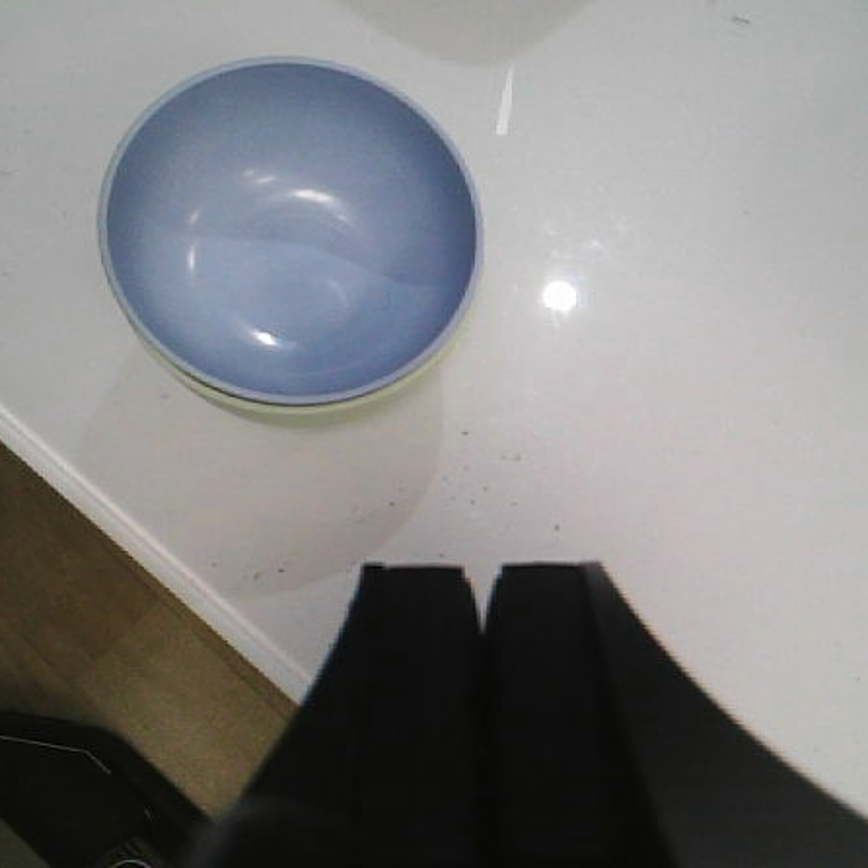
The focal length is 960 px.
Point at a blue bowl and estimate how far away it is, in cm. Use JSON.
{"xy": [290, 217], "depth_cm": 39.8}
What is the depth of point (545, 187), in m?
0.45
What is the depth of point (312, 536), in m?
0.37
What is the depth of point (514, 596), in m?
0.10
